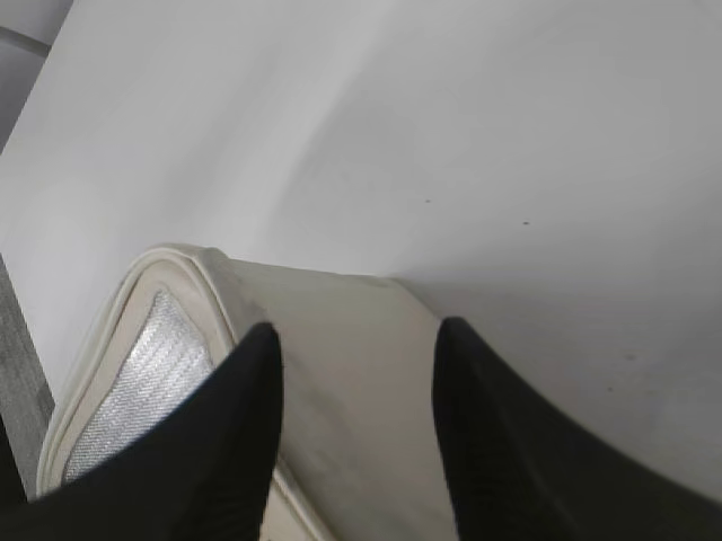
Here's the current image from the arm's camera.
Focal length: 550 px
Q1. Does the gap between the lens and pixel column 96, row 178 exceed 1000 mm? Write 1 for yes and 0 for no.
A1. 0

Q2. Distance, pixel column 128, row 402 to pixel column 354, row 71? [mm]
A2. Somewhere around 226 mm.

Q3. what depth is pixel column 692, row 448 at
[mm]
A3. 220 mm, roughly.

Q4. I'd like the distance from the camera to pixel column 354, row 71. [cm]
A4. Looks like 33.4 cm.

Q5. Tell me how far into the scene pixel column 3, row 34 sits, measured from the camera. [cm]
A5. Around 68.1 cm.

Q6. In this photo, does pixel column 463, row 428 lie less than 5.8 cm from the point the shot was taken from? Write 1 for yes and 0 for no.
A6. 0

